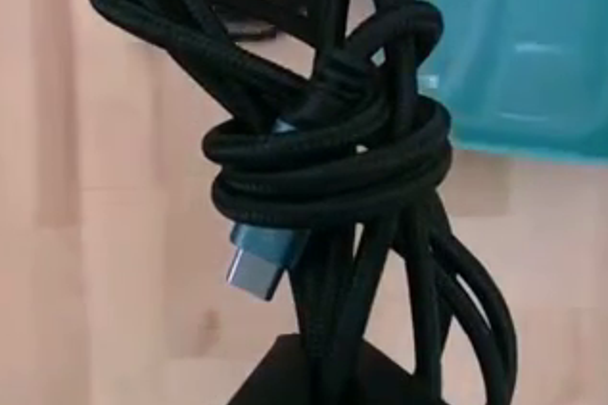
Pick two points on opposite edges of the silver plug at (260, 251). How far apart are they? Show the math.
Actual size ≈ 1.0 cm
Edges: (242, 289), (272, 229)
Apparent size = √((272 − 242)² + (289 − 229)²) = 67 px
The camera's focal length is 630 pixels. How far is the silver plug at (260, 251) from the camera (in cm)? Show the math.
Depth = focal length × actual size / apparent size = 630 × 1.0 / 67 = 9.4 cm
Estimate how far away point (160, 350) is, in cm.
35.3
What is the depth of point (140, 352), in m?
0.354
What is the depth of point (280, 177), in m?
0.087
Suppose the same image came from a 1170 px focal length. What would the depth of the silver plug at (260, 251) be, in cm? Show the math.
Depth = focal length × actual size / apparent size = 1170 × 1.0 / 67 = 17.5 cm
